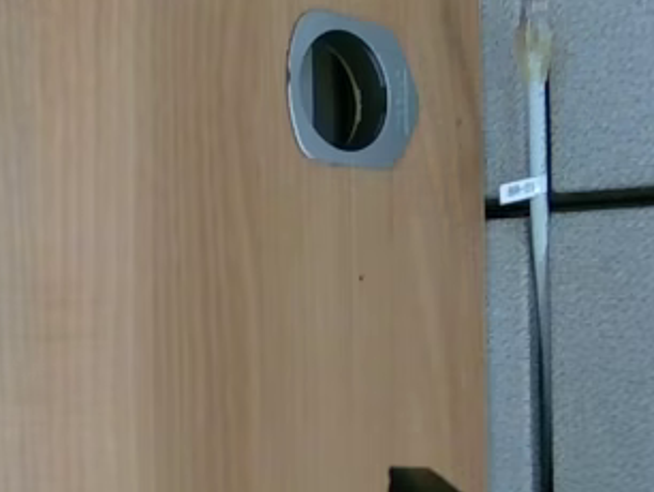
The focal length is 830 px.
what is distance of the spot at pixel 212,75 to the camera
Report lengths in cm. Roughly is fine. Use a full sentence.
The distance between the lens and the spot at pixel 212,75 is 34 centimeters.

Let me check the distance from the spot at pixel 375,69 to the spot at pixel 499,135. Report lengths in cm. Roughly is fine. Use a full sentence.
The distance separating the spot at pixel 375,69 and the spot at pixel 499,135 is roughly 13 centimeters.

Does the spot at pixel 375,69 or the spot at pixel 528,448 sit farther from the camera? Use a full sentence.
As for the spot at pixel 375,69 and the spot at pixel 528,448, the farther away is the spot at pixel 528,448.

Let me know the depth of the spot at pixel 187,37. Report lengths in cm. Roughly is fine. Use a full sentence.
The distance from the camera to the spot at pixel 187,37 is 33 centimeters.

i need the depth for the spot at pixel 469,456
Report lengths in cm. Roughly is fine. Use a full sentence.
The spot at pixel 469,456 sits 45 centimeters from the camera.

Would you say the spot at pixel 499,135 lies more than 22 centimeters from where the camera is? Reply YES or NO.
YES

